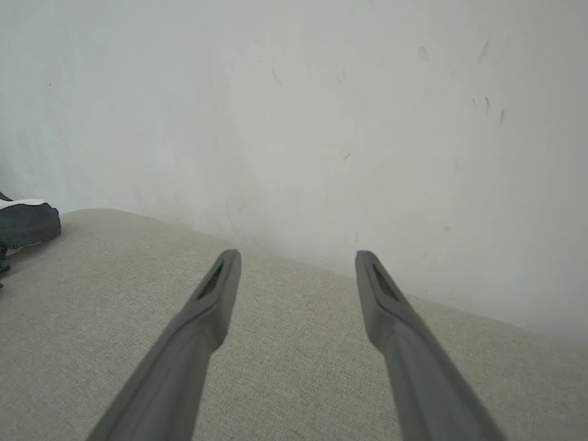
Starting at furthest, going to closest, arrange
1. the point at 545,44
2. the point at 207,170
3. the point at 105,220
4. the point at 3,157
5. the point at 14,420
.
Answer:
the point at 3,157
the point at 207,170
the point at 105,220
the point at 545,44
the point at 14,420

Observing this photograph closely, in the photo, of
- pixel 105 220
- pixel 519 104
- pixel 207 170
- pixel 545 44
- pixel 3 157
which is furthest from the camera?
pixel 3 157

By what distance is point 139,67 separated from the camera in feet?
1.809

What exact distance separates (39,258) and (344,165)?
1.395ft

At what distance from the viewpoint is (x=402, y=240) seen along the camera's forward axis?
0.448 meters

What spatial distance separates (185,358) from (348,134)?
393mm

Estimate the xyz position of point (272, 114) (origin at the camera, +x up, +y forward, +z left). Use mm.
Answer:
(163, 461, 33)

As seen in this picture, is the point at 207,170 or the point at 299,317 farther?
the point at 207,170

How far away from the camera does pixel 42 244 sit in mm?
419

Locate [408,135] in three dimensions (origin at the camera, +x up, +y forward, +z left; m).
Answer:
(0.109, 0.382, -0.146)

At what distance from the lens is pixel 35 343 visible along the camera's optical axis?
0.257 m

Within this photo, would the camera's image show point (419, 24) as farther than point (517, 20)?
Yes

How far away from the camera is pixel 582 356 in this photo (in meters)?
0.278

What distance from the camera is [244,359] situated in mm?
250

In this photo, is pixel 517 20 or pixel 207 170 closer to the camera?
pixel 517 20

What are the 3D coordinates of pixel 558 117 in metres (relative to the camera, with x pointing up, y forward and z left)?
(0.108, 0.303, -0.278)

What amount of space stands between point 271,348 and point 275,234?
0.315m

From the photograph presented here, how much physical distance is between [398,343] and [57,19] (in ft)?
2.847

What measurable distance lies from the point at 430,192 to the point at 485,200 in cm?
6.5

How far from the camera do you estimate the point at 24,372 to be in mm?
231

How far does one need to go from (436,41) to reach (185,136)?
0.438m

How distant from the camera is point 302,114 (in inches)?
17.27

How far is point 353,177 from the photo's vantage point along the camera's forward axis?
1.453 ft
